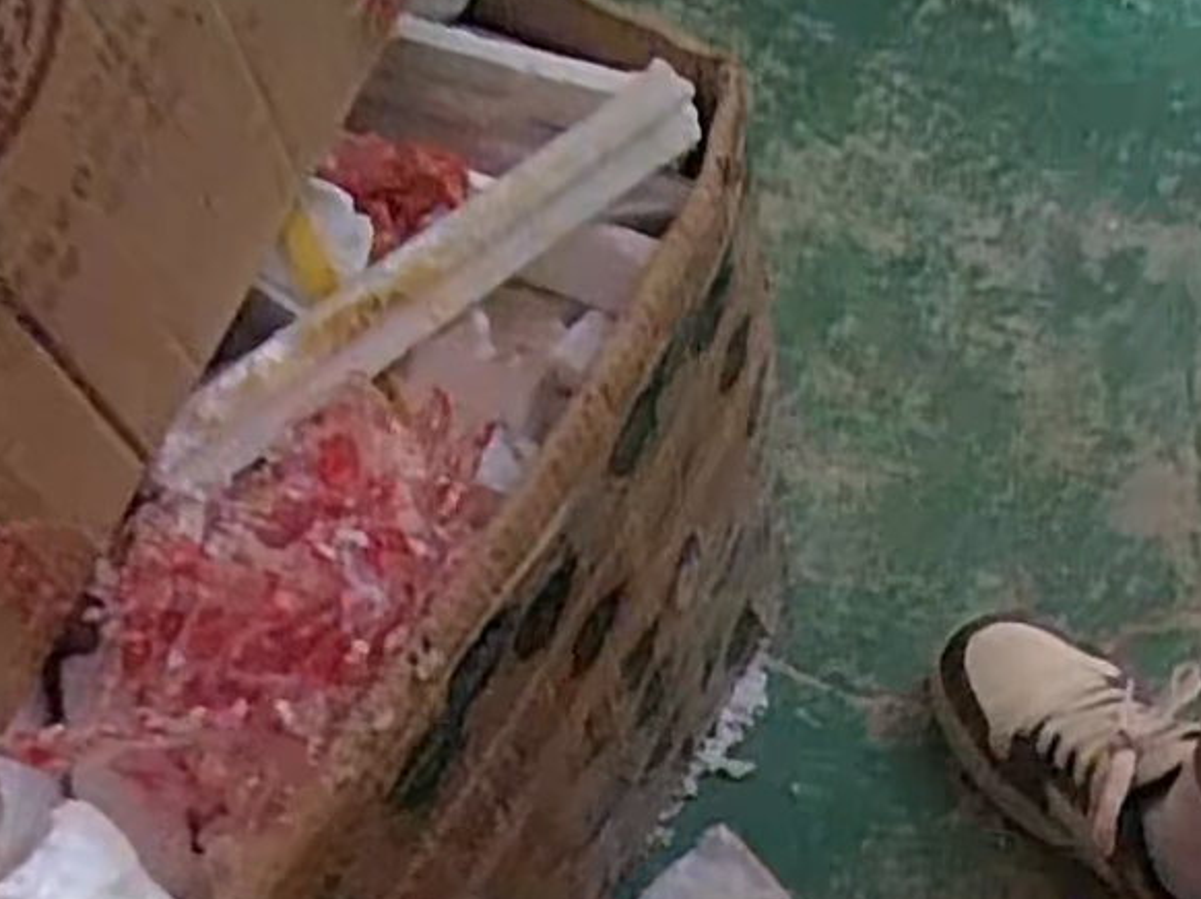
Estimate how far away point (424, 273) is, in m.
0.522
